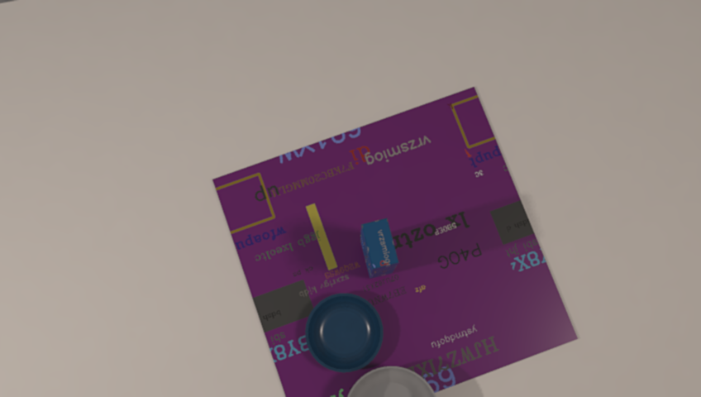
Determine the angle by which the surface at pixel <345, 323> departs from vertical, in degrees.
90
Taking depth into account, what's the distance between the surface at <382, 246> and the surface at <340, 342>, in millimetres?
155
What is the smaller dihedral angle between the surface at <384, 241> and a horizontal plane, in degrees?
0
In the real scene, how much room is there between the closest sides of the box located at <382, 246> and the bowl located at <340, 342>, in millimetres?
22
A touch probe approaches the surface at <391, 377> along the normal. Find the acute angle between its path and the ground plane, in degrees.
42
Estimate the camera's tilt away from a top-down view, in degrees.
10
